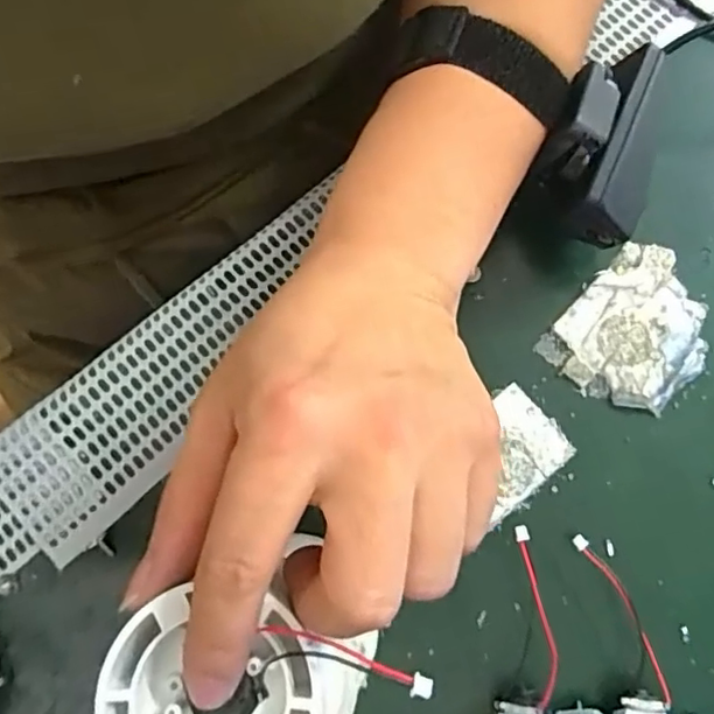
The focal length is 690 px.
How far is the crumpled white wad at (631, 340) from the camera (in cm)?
27.4
